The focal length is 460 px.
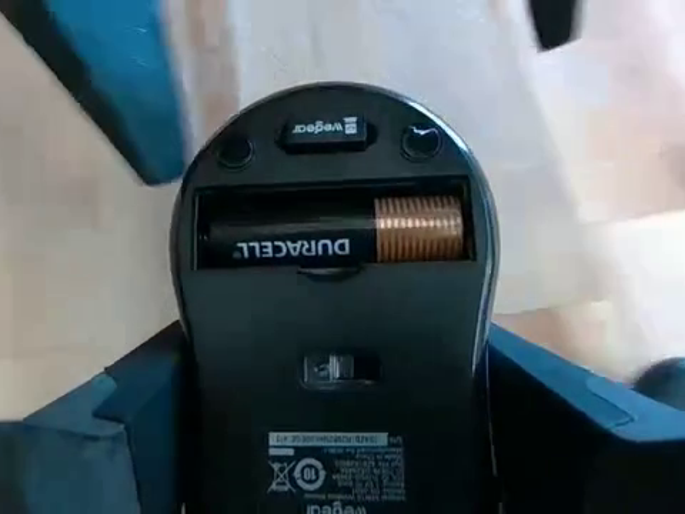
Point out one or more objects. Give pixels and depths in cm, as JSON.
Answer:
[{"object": "upturned computer mouse", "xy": [333, 309], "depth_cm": 8.4}, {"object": "Duracell battery", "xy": [333, 236], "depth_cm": 8.7}]

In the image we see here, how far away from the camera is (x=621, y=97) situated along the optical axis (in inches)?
5.51

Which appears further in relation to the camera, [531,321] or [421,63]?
[421,63]

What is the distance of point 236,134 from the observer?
0.301 ft

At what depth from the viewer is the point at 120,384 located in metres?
0.07

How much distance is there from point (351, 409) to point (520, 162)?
0.09 metres

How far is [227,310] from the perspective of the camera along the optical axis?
8.4 centimetres

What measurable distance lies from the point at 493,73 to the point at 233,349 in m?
0.11

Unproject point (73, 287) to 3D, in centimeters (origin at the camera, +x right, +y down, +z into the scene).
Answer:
(-7.1, 0.8, 11.5)

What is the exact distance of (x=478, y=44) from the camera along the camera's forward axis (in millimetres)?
143

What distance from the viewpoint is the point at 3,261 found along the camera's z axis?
0.12 meters

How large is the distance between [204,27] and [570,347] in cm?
13.8

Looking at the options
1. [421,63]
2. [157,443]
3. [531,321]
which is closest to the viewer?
[157,443]

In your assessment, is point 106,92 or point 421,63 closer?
point 106,92

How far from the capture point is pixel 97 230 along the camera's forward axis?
0.394 feet

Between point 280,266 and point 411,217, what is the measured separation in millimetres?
26

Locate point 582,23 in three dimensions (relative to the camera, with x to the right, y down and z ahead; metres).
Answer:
(0.072, -0.071, 0.147)

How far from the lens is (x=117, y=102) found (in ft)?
0.26
